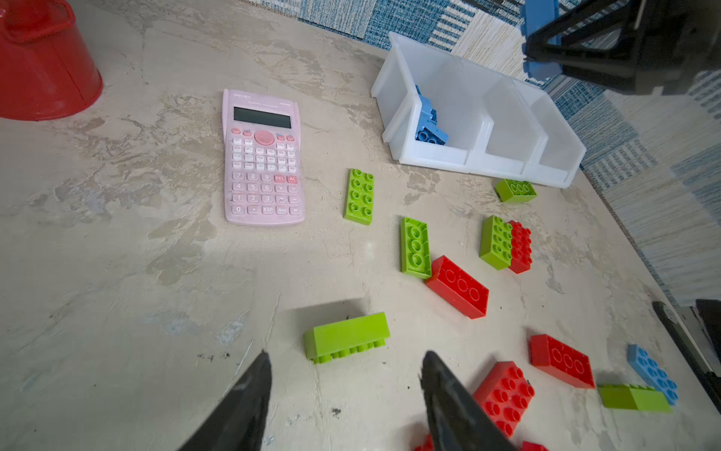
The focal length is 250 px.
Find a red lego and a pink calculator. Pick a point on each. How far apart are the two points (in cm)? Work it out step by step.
Red lego: pixel (557, 359), depth ≈ 27.9 cm
Pink calculator: pixel (261, 119), depth ≈ 28.1 cm
Gap in the image plane ≈ 41.2 cm
Depth gap = 28.1 - 27.9 = 0.2 cm
Straight-line distance = √(gap in the image plane² + depth gap²) = √(41.2² + 0.2²) = 41.2 cm
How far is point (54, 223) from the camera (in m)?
0.19
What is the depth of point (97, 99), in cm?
24.0
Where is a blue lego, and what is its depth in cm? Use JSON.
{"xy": [642, 362], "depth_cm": 34.8}
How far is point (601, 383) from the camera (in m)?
0.31
